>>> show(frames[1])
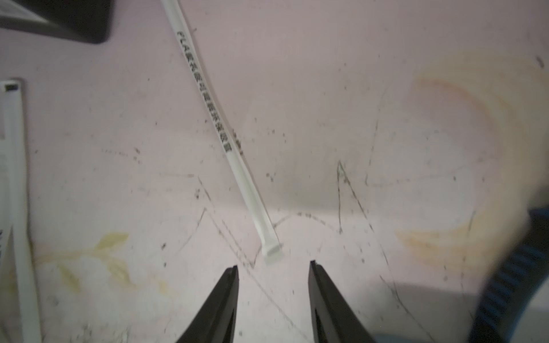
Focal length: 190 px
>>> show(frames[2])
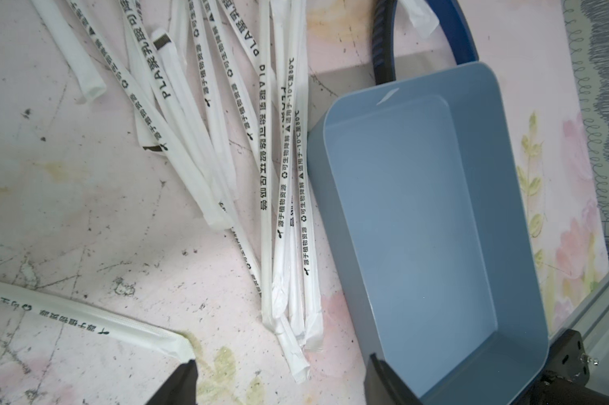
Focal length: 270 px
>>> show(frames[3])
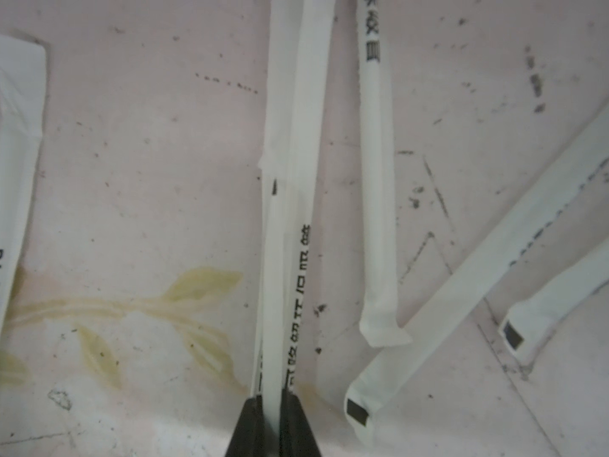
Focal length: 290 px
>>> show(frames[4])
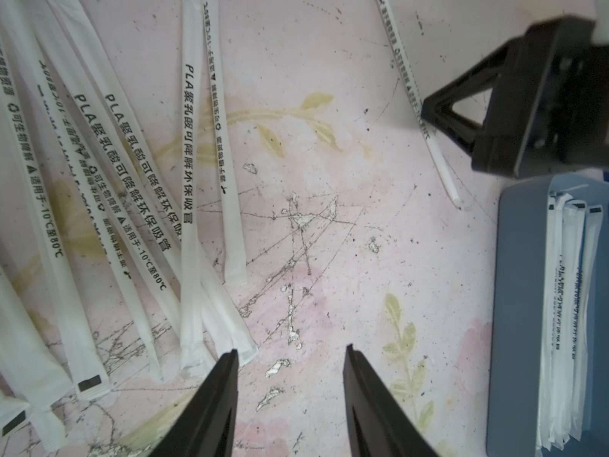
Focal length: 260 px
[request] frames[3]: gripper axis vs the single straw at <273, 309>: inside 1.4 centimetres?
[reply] no
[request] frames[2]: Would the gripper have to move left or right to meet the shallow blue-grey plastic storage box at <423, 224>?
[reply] right
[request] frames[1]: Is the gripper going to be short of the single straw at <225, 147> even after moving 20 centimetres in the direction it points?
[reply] no
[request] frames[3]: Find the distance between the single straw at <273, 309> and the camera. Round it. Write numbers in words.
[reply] ten centimetres
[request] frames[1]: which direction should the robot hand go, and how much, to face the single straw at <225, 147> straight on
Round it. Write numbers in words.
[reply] four centimetres left; four centimetres up
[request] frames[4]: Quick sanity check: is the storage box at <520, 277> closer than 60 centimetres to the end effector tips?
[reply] yes
